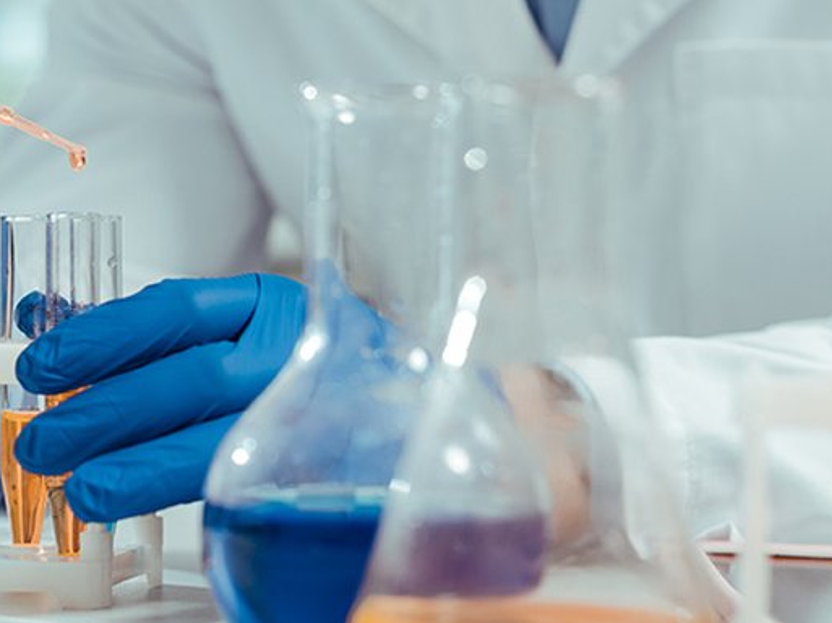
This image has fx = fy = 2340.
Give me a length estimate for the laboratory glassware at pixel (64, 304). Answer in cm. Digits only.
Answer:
10.1
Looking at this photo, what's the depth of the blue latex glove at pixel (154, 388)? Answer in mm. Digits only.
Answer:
686
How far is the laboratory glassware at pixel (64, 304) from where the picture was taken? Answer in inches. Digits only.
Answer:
27.4
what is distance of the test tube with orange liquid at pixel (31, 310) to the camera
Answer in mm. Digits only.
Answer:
698
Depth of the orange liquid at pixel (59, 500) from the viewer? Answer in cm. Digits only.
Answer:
69.4
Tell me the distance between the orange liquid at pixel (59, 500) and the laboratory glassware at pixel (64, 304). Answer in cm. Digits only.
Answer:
5.8
